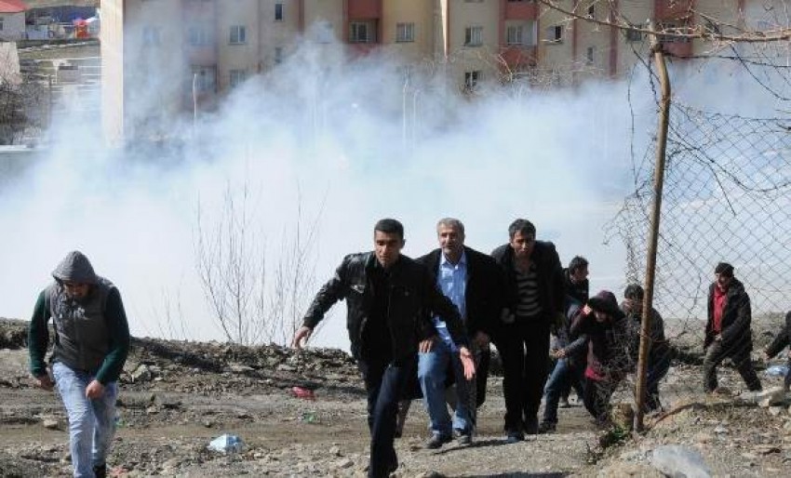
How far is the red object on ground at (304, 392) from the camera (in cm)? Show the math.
Edge pixels: (292, 390), (314, 395)
Real size ≈ 22.7 cm
Size in the image = √((314 - 292)² + (395 - 390)²) = 23 px
Focal length ≈ 1340 px
Depth = focal length × real size / size in the image = 1340 × 22.7 / 23 = 1322.5 cm
